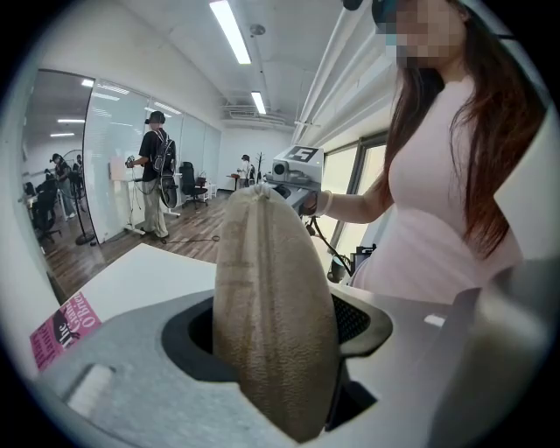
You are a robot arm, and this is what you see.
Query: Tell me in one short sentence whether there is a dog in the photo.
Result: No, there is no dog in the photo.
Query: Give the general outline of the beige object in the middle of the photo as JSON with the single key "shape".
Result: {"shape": "elongated oval"}
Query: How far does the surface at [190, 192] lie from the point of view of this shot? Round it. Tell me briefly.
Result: 327 cm.
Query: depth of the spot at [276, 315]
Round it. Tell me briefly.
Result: 6 cm from the camera.
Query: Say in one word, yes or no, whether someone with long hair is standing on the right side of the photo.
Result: Yes
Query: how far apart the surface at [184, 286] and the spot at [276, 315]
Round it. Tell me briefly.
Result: The distance is about 40 cm.
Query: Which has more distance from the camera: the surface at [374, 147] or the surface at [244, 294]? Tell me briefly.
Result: The more distant is the surface at [374, 147].
